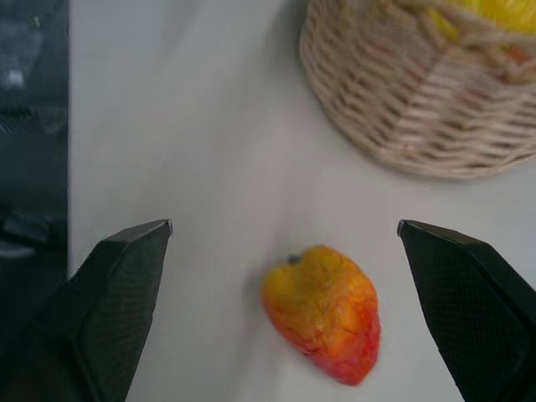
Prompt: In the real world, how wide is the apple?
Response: approximately 6.1 cm

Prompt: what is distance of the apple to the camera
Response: approximately 13.9 cm

